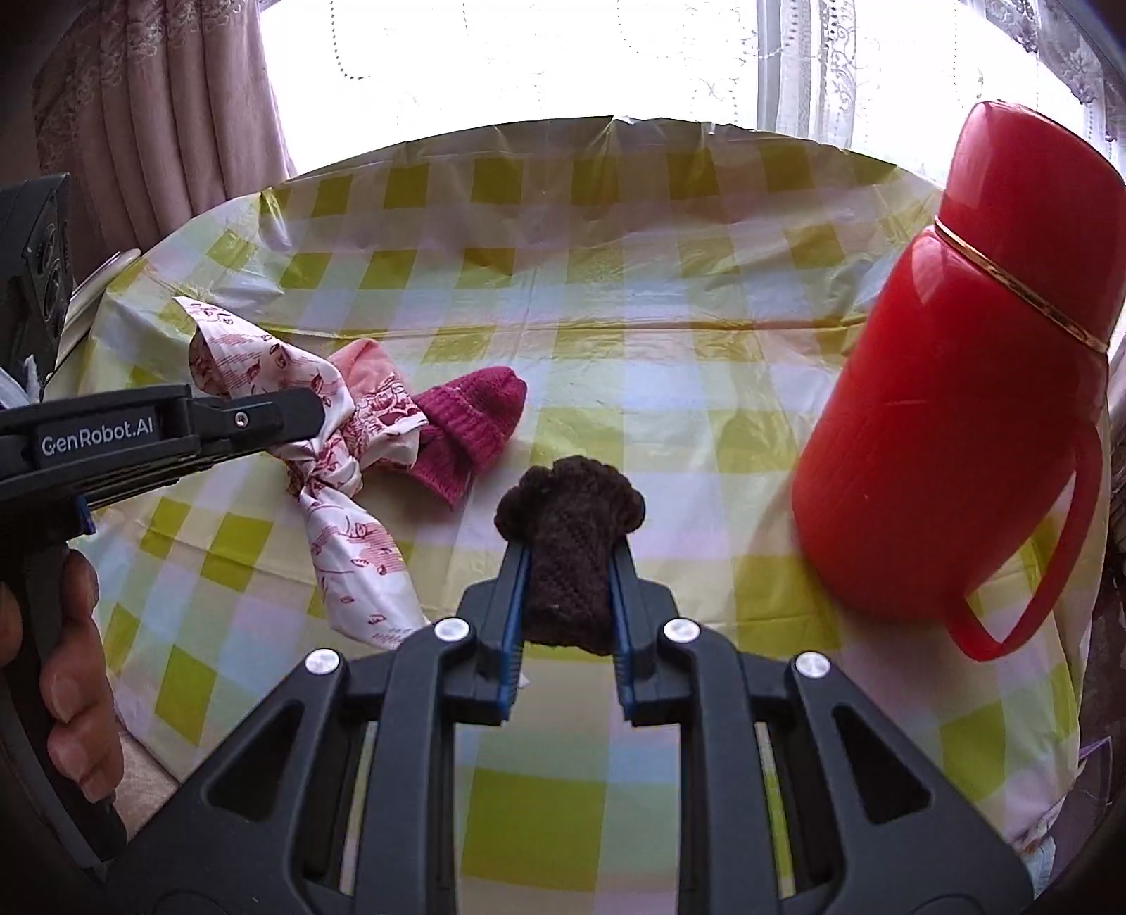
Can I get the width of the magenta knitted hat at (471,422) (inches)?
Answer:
3.2 inches.
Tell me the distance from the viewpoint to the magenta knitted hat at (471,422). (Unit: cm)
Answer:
23.4 centimetres.
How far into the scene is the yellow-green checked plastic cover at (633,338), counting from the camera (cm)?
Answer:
34.3 centimetres.
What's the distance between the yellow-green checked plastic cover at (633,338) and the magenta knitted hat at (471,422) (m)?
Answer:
0.168 metres.
